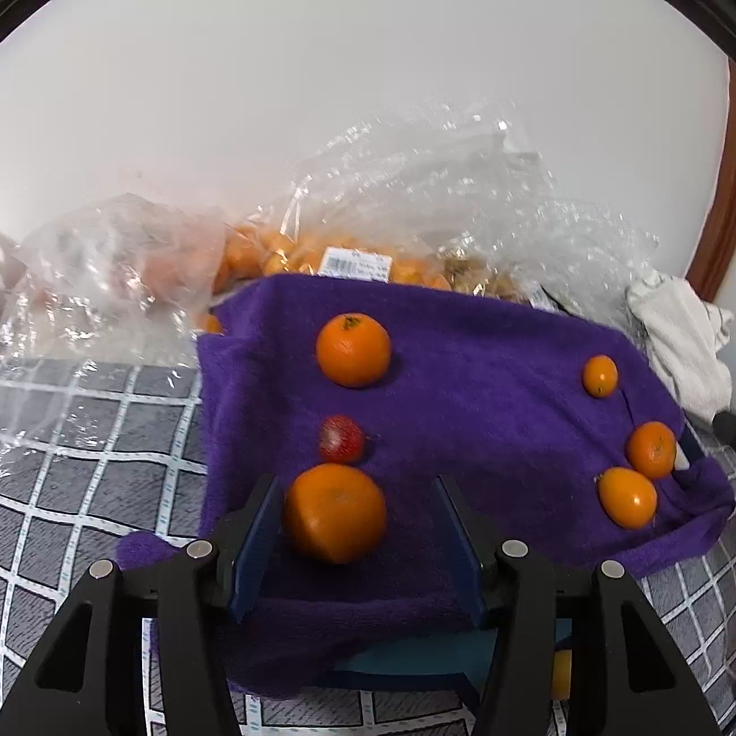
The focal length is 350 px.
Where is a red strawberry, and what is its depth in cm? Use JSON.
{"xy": [341, 439], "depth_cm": 15.3}
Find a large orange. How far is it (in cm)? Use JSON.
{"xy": [336, 513], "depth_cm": 11.7}
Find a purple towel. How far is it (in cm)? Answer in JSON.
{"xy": [476, 397], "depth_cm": 21.3}
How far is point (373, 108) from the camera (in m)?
0.260
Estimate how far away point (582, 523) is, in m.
0.151
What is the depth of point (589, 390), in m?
0.232
